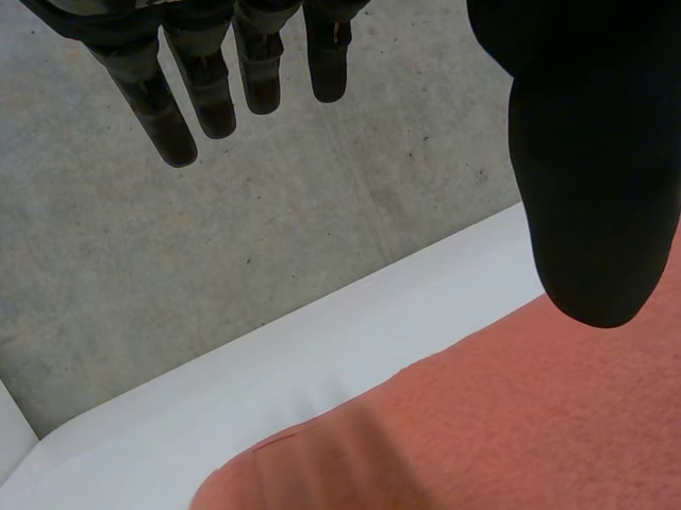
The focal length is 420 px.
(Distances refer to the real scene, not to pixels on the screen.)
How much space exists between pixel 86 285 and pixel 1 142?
0.209m

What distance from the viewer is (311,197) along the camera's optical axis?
0.649m

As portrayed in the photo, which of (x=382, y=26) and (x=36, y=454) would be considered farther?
(x=382, y=26)

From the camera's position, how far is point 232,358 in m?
0.549

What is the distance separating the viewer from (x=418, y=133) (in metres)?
0.687

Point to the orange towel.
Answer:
(511, 425)

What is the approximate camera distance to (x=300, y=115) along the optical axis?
63.3cm

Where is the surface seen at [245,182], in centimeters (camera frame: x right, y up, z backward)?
(-14.3, 11.4, -61.9)

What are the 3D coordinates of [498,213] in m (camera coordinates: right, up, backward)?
(0.279, 0.081, -0.740)

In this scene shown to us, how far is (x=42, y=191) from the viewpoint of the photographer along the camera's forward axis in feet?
1.806

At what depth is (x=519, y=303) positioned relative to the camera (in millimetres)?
367

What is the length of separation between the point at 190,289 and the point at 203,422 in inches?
10.35

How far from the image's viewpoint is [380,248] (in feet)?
2.255

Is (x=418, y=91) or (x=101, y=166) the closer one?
(x=101, y=166)

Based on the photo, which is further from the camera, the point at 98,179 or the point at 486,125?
the point at 486,125

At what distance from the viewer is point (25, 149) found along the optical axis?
0.541m

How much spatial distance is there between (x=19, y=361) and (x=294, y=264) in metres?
0.396

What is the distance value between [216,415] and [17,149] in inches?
17.49
